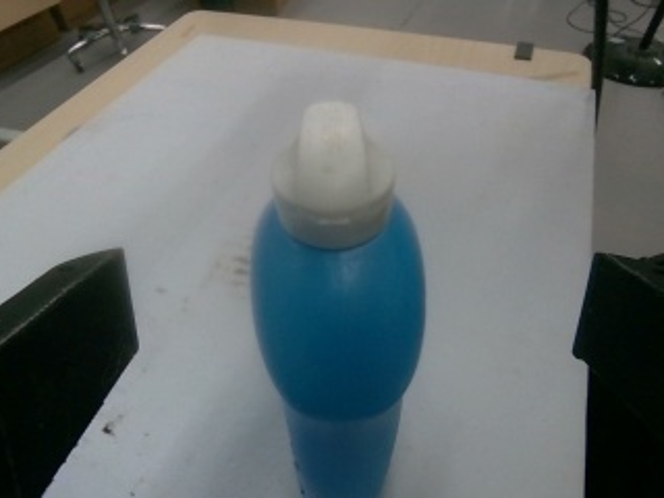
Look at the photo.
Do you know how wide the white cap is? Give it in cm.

3.1

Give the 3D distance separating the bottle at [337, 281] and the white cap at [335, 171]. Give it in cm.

2.8

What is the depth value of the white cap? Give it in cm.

11.1

